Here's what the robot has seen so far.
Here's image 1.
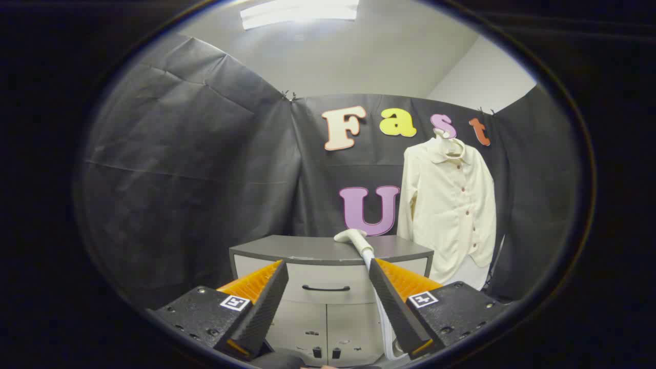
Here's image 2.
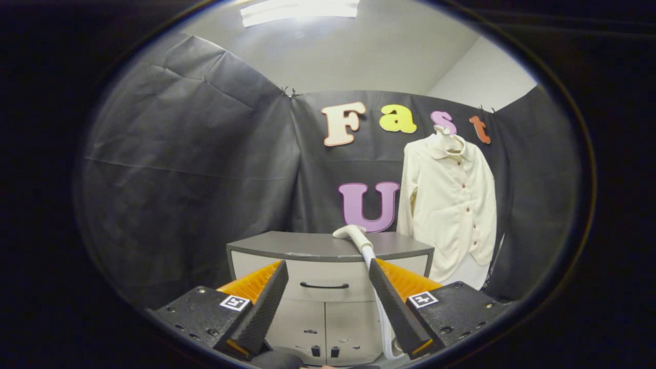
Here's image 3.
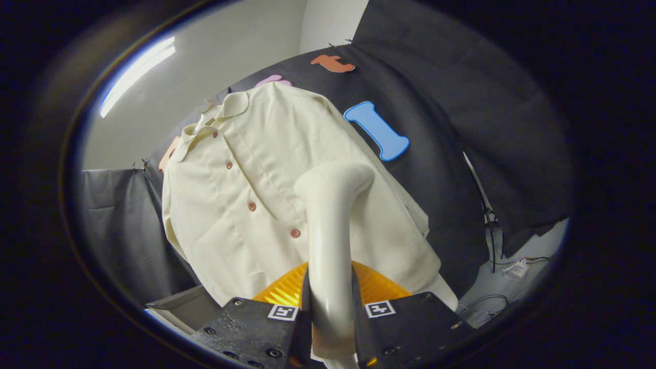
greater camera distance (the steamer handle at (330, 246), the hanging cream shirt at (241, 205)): hanging cream shirt
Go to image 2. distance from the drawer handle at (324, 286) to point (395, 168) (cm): 76.0
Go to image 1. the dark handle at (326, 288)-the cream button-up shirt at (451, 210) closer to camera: dark handle
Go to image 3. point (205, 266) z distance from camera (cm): 21.3
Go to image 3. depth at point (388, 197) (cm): 22.1
